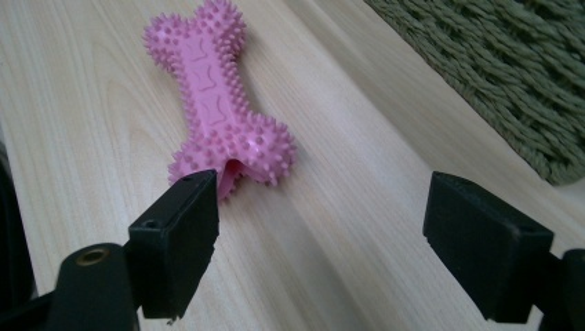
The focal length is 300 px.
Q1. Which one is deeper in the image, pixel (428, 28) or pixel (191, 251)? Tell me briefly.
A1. Pixel (428, 28), it's more distant.

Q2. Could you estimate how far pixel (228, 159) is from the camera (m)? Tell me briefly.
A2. Estimated at 0.131 m.

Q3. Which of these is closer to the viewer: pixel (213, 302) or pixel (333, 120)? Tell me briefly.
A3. Pixel (213, 302), I think.

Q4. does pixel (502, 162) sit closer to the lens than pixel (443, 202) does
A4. No.

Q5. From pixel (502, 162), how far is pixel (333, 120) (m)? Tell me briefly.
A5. Somewhere around 0.086 m.

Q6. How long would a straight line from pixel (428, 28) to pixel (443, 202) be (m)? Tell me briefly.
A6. Somewhere around 0.116 m.

